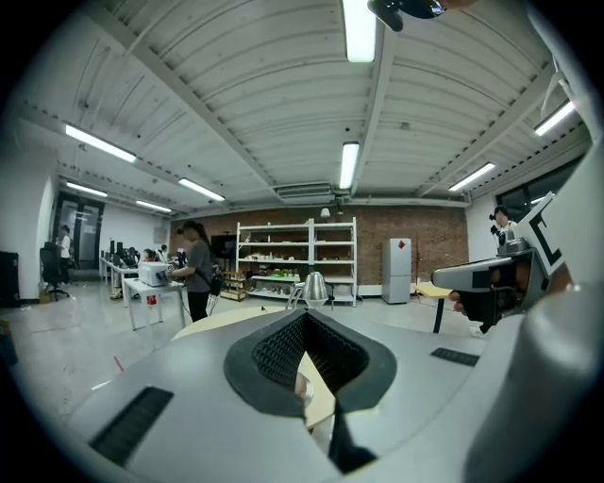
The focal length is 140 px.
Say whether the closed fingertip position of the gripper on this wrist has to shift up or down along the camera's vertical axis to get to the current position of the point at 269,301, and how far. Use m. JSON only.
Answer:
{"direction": "down", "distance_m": 1.437}

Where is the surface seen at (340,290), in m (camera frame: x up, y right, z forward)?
(-1.261, 0.908, 3.375)

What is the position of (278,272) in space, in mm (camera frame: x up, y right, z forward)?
(-825, -626, 3513)

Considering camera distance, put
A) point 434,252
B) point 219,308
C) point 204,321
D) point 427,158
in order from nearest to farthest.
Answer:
point 204,321
point 427,158
point 219,308
point 434,252

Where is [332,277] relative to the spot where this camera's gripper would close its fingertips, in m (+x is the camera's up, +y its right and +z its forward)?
(-0.893, 0.706, 3.297)

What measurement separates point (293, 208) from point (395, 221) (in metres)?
2.866

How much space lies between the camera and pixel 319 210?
388.5cm

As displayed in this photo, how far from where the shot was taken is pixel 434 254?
10.184 ft

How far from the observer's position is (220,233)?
173.11 inches

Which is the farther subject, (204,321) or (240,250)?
(240,250)

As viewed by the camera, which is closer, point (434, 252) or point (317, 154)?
point (317, 154)

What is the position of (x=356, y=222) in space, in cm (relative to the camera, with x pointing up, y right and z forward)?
(45.9, 138.4, 361.3)

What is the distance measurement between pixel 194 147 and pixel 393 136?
3.095 meters

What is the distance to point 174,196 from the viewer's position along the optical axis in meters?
3.420

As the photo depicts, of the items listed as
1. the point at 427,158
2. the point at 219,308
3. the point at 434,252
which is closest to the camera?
the point at 427,158

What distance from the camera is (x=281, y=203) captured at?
4.079 meters

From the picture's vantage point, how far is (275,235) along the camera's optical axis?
3949 millimetres

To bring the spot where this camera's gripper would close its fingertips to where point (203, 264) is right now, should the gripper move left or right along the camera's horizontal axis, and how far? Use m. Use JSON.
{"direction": "left", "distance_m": 1.108}

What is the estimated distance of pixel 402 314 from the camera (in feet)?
7.341

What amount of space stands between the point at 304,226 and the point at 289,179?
115.2cm

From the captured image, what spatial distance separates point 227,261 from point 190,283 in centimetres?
291.9

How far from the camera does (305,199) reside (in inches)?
139.67

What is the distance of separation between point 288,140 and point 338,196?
1.916m

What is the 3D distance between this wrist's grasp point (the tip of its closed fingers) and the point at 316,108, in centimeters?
201.4

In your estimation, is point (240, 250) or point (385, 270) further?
point (240, 250)

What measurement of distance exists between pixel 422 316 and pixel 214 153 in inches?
187.36

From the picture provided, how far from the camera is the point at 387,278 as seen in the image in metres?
3.023
